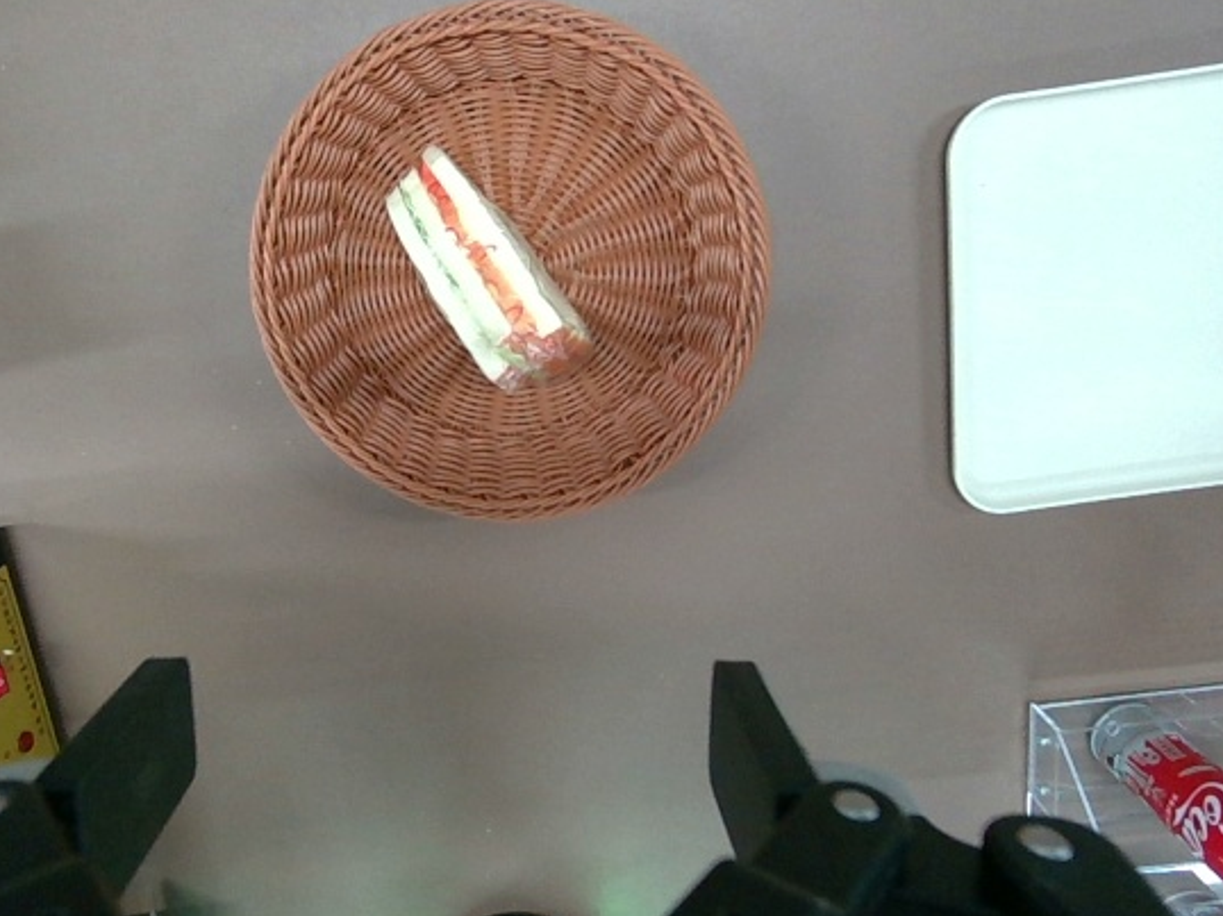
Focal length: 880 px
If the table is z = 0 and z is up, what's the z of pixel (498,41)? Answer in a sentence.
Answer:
Pixel (498,41) is 0.047 m above the table.
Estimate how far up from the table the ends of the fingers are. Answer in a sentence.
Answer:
To bring its tips level with the table, the hand must descend 0.408 m.
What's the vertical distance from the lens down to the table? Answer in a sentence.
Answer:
The camera is 0.553 m above the table.
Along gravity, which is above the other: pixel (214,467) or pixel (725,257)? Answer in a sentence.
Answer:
Of pixel (214,467) and pixel (725,257), pixel (725,257) is higher.
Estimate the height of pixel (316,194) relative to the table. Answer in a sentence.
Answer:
Relative to the table, the height of pixel (316,194) is 0.032 m.
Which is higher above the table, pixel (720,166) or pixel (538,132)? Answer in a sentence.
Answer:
The one that's higher is pixel (720,166).
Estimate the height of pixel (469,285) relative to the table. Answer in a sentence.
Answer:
Relative to the table, the height of pixel (469,285) is 0.104 m.
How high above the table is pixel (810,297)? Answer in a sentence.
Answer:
Pixel (810,297) is 0.000 m above the table.
